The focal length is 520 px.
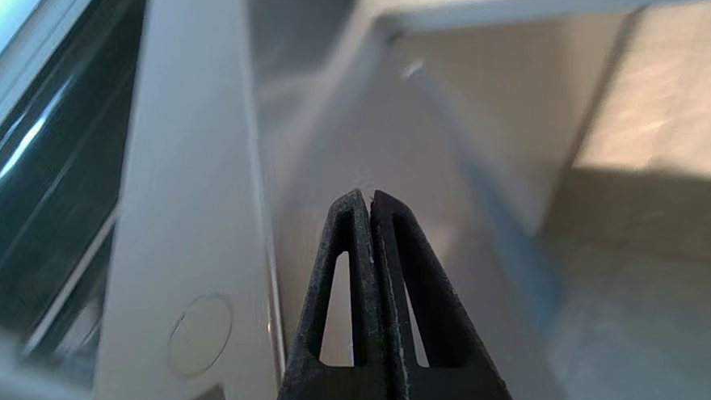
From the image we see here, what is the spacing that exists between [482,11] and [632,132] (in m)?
0.936

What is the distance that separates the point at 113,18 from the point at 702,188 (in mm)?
1273

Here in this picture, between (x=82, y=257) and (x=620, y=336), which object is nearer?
(x=82, y=257)

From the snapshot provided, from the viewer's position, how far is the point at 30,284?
1.660 feet

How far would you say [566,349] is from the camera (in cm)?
122.3

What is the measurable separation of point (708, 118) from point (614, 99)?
23.5cm

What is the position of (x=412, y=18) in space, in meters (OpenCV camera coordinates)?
(0.075, -0.248, 0.738)

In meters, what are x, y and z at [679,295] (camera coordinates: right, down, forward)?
(0.689, 0.206, 1.159)

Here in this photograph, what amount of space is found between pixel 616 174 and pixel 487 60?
60.0cm

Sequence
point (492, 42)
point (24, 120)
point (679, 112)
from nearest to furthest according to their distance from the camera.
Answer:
point (24, 120)
point (492, 42)
point (679, 112)

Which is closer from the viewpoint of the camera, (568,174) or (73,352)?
(73,352)

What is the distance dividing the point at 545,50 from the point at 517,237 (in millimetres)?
412

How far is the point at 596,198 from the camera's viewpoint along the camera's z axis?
138.1 centimetres

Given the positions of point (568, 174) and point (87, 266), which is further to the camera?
point (568, 174)

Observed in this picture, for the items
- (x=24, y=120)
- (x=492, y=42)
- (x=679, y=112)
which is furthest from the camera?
(x=679, y=112)

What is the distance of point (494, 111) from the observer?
1.034 m

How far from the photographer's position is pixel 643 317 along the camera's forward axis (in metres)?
1.173

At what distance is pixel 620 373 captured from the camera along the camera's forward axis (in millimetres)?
1142

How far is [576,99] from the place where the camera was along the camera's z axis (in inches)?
51.14

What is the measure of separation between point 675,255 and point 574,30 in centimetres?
55.1

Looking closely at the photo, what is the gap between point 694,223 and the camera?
121.9 centimetres

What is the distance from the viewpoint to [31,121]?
1.590 feet

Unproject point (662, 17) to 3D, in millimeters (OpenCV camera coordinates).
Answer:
(840, -500, 1521)
